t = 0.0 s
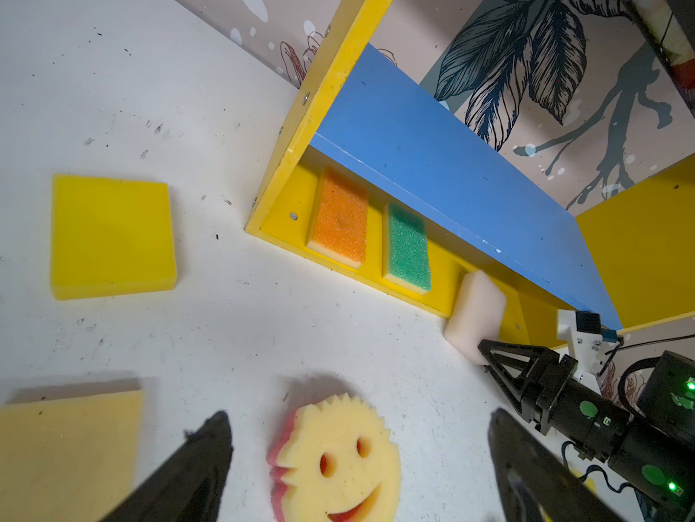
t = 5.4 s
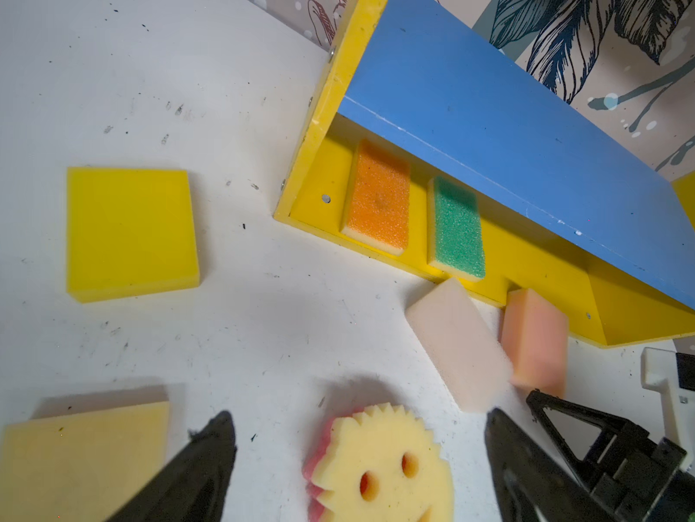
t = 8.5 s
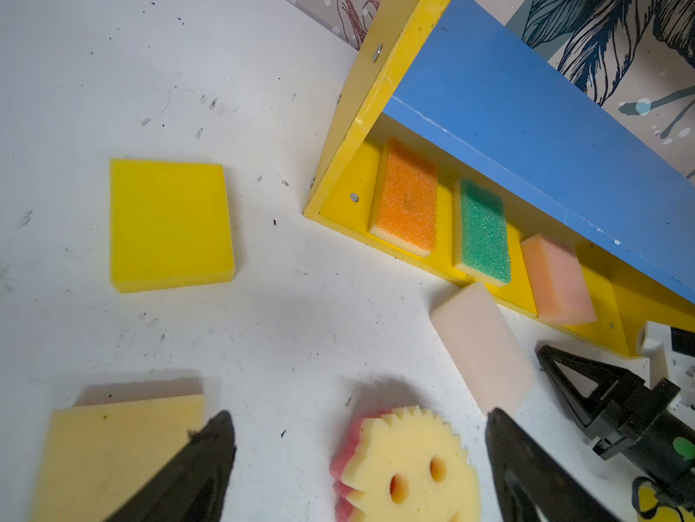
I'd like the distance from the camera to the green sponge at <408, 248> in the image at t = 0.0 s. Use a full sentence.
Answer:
From where the picture was taken, the green sponge at <408, 248> in the image at t = 0.0 s is about 40 cm away.
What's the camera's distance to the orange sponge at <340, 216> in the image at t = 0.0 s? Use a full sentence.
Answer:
The estimated depth of the orange sponge at <340, 216> in the image at t = 0.0 s from the camera is 35 cm.
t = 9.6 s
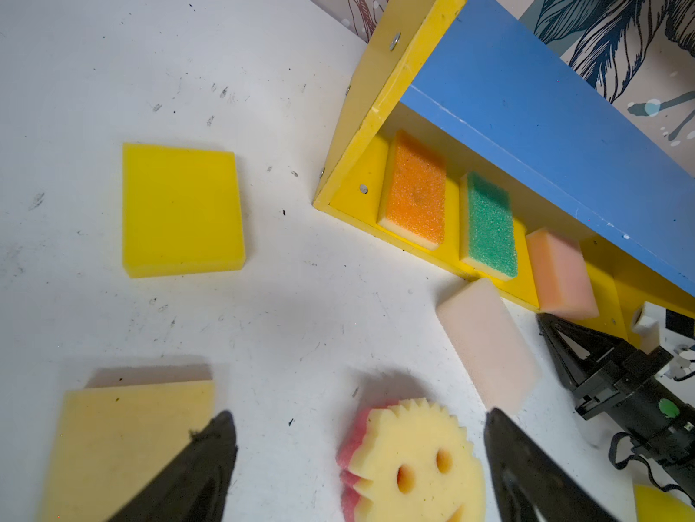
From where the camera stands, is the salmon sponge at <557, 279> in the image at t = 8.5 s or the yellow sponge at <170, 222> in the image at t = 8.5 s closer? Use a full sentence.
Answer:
In the depth comparison of the salmon sponge at <557, 279> in the image at t = 8.5 s and the yellow sponge at <170, 222> in the image at t = 8.5 s, the closer one is the yellow sponge.
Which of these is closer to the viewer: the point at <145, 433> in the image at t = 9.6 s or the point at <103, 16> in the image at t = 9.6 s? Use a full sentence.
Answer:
Comparing the point at <145, 433> in the image at t = 9.6 s and the point at <103, 16> in the image at t = 9.6 s, the smaller distance from the camera belongs to the point at <145, 433> in the image at t = 9.6 s.
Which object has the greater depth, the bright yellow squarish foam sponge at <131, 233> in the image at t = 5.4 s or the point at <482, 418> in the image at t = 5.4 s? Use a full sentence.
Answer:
Between the bright yellow squarish foam sponge at <131, 233> in the image at t = 5.4 s and the point at <482, 418> in the image at t = 5.4 s, the greater distance from the camera belongs to the point at <482, 418> in the image at t = 5.4 s.
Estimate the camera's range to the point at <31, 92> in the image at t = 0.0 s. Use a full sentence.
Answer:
The point at <31, 92> in the image at t = 0.0 s has a depth from the camera of 26 cm.
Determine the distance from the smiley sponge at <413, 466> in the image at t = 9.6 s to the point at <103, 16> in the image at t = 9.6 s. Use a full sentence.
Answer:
A straight line from the smiley sponge at <413, 466> in the image at t = 9.6 s to the point at <103, 16> in the image at t = 9.6 s would be 42 cm long.
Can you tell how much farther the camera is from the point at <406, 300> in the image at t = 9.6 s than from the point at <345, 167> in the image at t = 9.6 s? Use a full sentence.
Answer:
Relative to the camera, the point at <406, 300> in the image at t = 9.6 s is deeper than the point at <345, 167> in the image at t = 9.6 s by 7 cm.
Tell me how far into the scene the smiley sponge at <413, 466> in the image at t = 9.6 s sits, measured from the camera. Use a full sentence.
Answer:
The smiley sponge at <413, 466> in the image at t = 9.6 s lies at roughly 20 cm from the camera.
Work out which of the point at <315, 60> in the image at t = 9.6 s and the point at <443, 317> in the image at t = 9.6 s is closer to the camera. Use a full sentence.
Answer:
Between the point at <315, 60> in the image at t = 9.6 s and the point at <443, 317> in the image at t = 9.6 s, the lens is nearest to the point at <443, 317> in the image at t = 9.6 s.
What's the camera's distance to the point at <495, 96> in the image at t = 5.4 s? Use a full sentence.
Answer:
Measured from the camera, the point at <495, 96> in the image at t = 5.4 s is 26 cm away.
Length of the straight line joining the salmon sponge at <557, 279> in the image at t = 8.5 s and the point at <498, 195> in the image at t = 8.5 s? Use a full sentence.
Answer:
The salmon sponge at <557, 279> in the image at t = 8.5 s and the point at <498, 195> in the image at t = 8.5 s are 12 cm apart.
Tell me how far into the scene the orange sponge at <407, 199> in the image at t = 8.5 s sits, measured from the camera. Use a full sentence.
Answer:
From the look of it, the orange sponge at <407, 199> in the image at t = 8.5 s is 30 cm from the camera.
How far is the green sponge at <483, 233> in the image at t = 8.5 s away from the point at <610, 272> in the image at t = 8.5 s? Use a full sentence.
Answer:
The estimated distance from the point at <610, 272> in the image at t = 8.5 s to the green sponge at <483, 233> in the image at t = 8.5 s is 31 cm.
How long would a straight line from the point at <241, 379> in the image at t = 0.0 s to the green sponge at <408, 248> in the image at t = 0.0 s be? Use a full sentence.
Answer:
The straight-line distance between the point at <241, 379> in the image at t = 0.0 s and the green sponge at <408, 248> in the image at t = 0.0 s is 25 cm.
